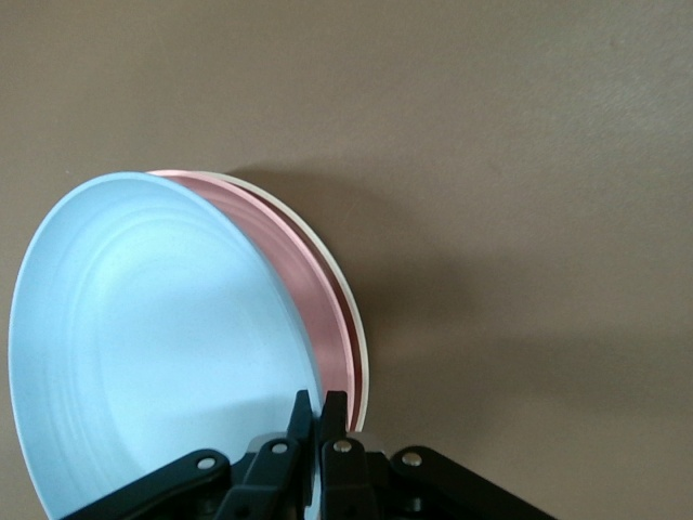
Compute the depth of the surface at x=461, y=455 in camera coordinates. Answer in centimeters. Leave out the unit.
20.2

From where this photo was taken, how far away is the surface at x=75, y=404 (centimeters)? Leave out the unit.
22.9

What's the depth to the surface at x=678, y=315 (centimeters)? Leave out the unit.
16.5

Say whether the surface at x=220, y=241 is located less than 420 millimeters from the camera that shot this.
yes

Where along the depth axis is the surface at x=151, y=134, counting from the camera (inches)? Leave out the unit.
9.8

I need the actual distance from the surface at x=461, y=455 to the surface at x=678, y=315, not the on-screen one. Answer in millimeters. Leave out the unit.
112

